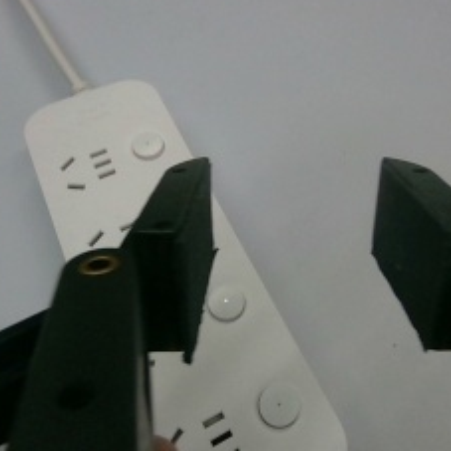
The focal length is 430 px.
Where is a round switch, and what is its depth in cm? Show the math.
Location: (281, 402)
Edges: (259, 406), (300, 406)
Apparent size = 300 - 259 = 41 px
Actual size ≈ 1.5 cm
Distance = focal length · actual size / apparent size = 430 · 1.5 / 41 = 15.7 cm
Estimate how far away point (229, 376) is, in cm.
15.8
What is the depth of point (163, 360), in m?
0.16
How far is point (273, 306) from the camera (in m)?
0.17
